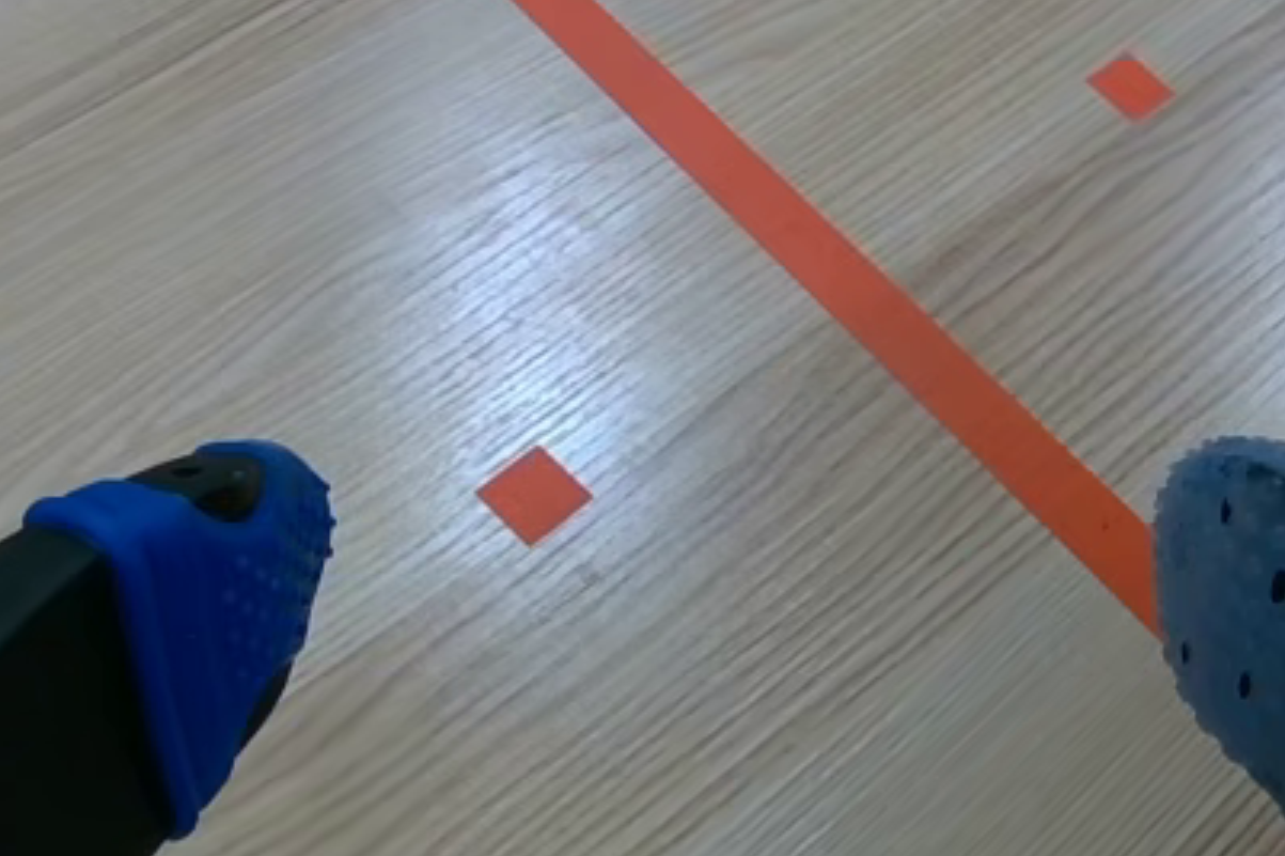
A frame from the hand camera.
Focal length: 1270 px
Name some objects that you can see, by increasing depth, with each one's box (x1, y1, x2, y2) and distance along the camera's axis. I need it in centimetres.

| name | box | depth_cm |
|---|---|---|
| orange tape square | [477, 446, 593, 545] | 30.0 |
| orange tape square | [1090, 55, 1173, 122] | 36.1 |

